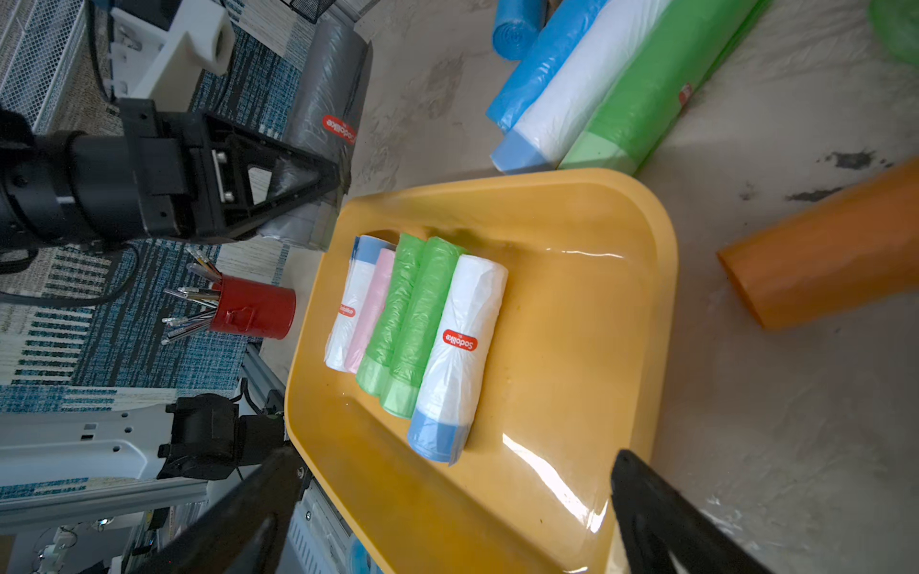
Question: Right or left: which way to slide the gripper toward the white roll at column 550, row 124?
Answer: right

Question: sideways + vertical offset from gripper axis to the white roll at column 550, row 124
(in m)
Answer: right by 0.071 meters and up by 0.081 meters

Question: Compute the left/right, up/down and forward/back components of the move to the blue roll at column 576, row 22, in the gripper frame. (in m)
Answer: right by 0.091 meters, up by 0.146 meters and forward by 0.241 meters

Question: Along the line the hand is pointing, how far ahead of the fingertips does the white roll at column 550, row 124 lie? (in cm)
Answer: about 20.4 centimeters

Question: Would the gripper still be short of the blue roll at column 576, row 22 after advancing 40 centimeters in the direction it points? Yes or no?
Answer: no

